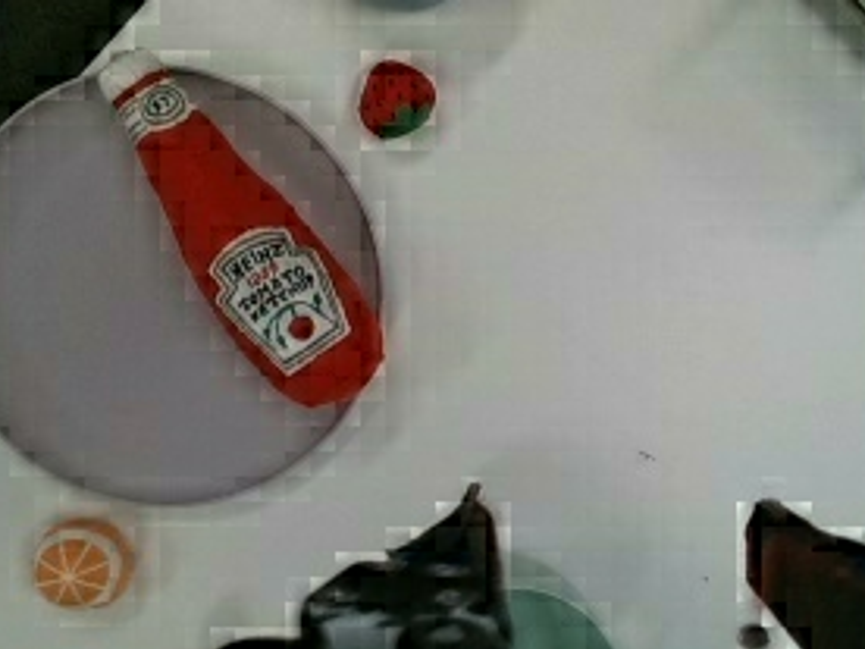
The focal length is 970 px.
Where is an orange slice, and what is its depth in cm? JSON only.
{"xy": [83, 556], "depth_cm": 56.3}
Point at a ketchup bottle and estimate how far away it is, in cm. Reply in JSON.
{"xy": [283, 293], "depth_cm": 51.7}
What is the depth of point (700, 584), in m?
0.568
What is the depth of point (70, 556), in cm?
56.3
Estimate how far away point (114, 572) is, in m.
0.562
